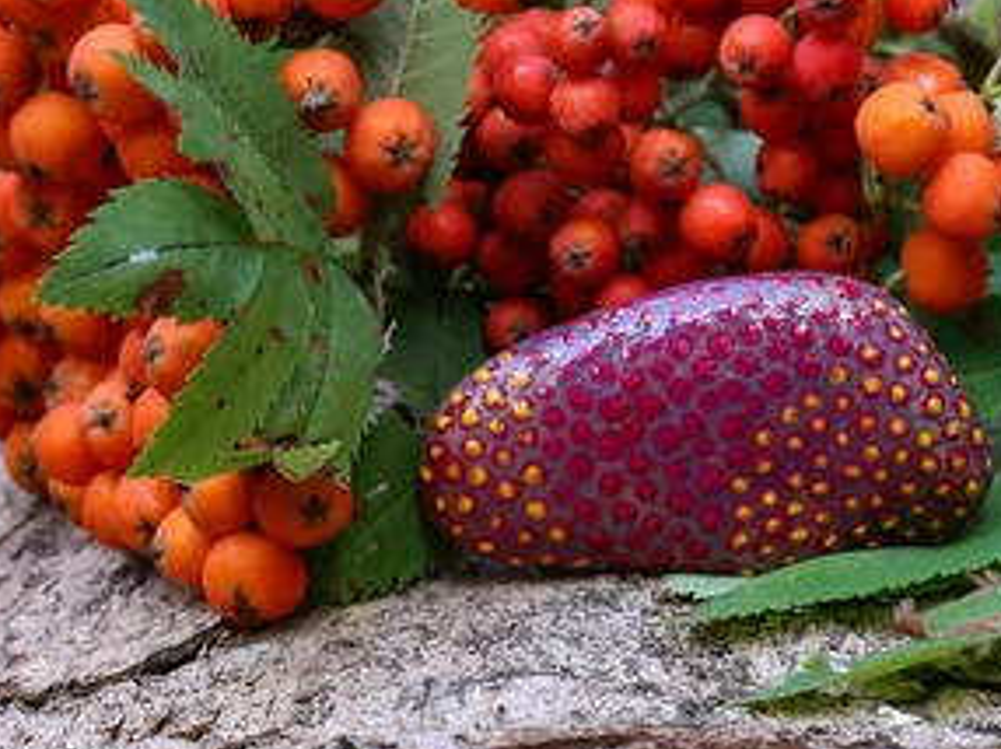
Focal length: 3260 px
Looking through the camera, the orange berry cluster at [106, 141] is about 362mm away.
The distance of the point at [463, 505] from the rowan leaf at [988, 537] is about 58mm.
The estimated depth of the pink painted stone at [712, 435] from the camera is 359mm.
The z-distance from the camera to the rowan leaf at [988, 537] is 358mm.
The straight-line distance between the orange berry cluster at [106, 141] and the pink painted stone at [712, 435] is 75mm.
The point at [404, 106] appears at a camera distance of 357mm.
